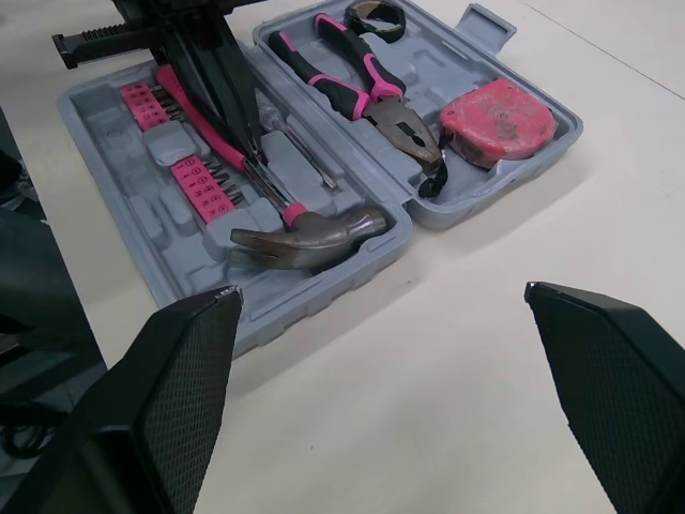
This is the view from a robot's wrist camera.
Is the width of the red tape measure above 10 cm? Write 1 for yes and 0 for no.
0
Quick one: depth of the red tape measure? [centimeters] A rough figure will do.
25 cm from the camera.
